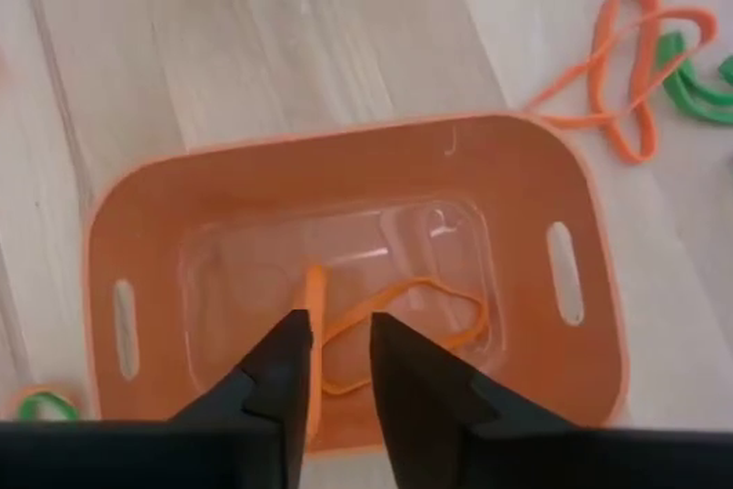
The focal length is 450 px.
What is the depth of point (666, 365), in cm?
17.9
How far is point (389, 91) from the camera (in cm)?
19.7
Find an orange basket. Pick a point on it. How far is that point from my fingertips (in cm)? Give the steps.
Where the fingertips would meet: pixel (344, 326), depth ≈ 10.9 cm
Orange basket: pixel (432, 199), depth ≈ 18.9 cm
Forward = object depth − fingertip depth = 18.9 − 10.9 = 8.0 cm
Right of the fingertips ≈ 4.5 cm
Down from the fingertips ≈ -4.0 cm
Distance = √(forward² + right² + down²) = √(8.0² + 4.5² + (-4.0)²) = 10.0 cm
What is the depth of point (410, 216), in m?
0.189
